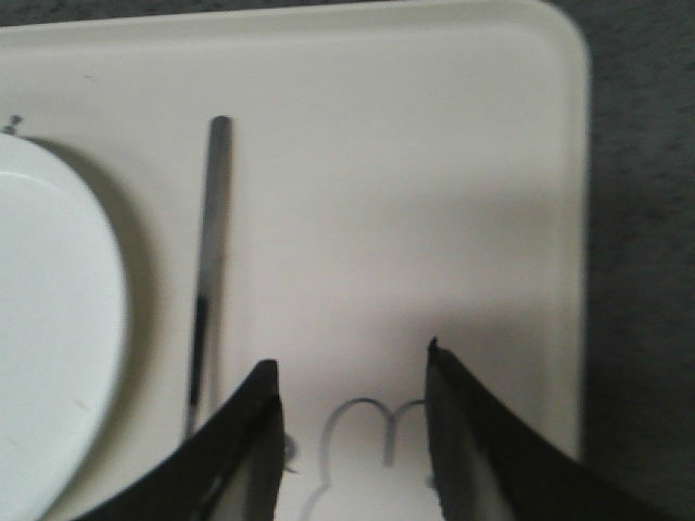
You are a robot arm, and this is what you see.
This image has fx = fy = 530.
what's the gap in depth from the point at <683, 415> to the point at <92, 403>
2.9cm
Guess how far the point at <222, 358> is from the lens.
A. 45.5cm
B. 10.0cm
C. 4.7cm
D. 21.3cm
D.
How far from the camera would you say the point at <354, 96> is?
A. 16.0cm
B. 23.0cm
B.
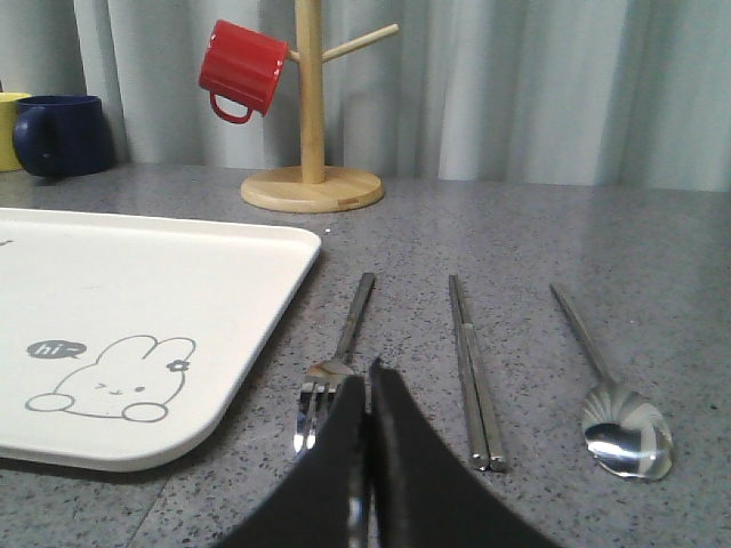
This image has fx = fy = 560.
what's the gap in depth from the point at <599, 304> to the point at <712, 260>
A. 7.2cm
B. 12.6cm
A.
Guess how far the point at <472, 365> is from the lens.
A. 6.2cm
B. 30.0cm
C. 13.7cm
B.
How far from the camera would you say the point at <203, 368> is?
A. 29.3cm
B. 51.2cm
A.
